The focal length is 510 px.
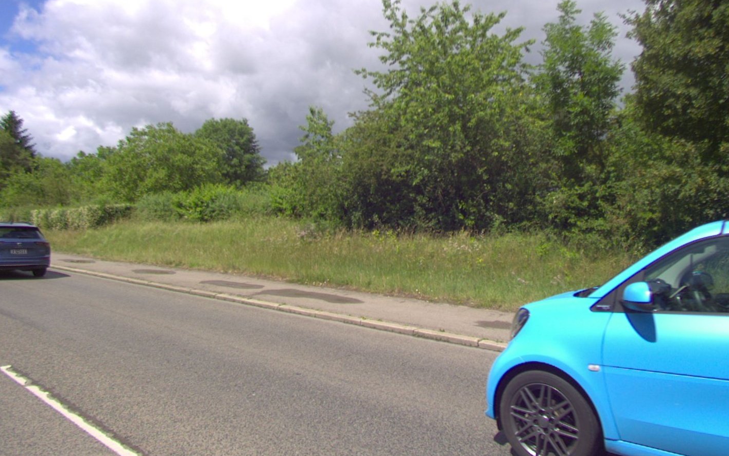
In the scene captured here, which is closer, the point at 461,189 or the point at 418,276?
the point at 418,276

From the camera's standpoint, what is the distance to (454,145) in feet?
45.3

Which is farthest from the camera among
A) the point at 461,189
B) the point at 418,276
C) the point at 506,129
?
the point at 461,189

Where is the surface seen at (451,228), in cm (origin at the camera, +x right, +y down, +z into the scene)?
(261, 1, 1527)

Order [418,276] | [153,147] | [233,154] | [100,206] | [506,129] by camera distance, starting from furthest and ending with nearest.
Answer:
[233,154] → [153,147] → [100,206] → [506,129] → [418,276]

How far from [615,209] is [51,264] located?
1312 cm

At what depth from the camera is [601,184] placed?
11855 mm

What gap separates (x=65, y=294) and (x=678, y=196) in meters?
12.3

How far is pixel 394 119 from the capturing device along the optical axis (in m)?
16.2

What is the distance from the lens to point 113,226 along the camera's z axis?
97.1 feet

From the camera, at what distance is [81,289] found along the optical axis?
38.7 ft

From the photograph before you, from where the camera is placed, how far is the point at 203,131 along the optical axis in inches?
2736

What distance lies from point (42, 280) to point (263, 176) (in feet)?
191

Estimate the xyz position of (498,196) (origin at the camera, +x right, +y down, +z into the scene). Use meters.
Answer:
(3.83, -0.90, 14.57)

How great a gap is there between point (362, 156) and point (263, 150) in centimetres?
6020

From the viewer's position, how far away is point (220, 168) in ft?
136

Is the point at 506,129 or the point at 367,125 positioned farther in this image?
the point at 367,125

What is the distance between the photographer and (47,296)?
10.4 m

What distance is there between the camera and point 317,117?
18.9m

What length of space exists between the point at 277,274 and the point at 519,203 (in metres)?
6.63

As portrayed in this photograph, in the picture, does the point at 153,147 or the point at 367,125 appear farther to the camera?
the point at 153,147

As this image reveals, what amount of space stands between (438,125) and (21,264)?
10767mm

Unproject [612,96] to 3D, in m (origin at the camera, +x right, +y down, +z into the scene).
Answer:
(5.58, -2.88, 11.25)
